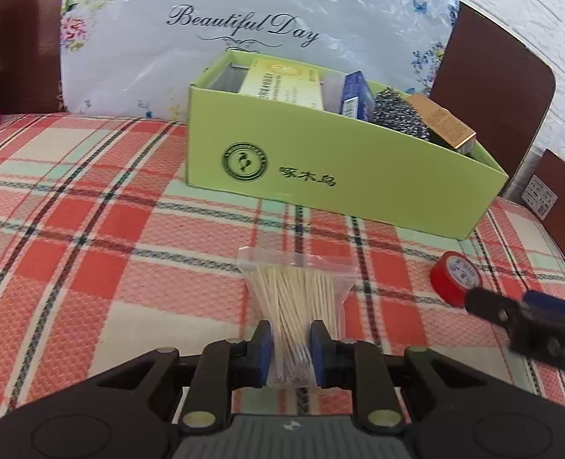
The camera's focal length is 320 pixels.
Give me the range from the camera to the green box seen at 338,173. (in mm) Leave out the unit.
Answer:
244
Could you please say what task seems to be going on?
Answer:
Picking up a clear bag of thin sticks.
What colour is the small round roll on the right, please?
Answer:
Red.
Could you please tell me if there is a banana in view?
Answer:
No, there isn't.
Estimate the distance that separates the green box seen at 338,173 and the spot seen at 232,29. (in mm) Leave out the unit.
Answer:
217
